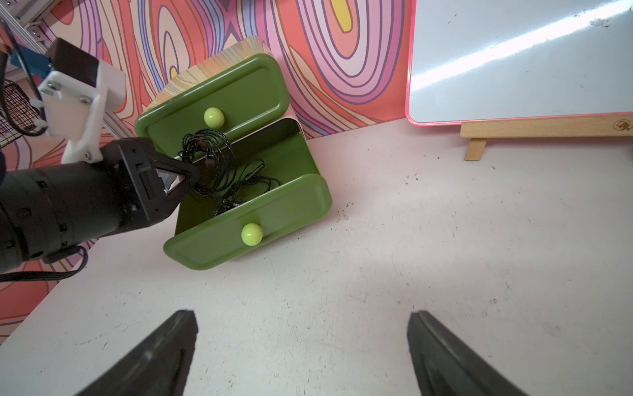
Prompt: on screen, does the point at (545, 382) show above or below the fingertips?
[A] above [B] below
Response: [B]

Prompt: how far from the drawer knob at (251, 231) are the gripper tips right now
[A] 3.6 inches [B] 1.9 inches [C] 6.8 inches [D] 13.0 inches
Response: [C]

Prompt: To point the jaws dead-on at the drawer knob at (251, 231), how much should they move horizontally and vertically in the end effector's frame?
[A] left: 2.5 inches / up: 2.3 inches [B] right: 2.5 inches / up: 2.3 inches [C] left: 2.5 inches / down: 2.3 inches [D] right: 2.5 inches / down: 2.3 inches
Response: [C]

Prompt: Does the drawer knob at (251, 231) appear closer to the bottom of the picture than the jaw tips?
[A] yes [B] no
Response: [B]

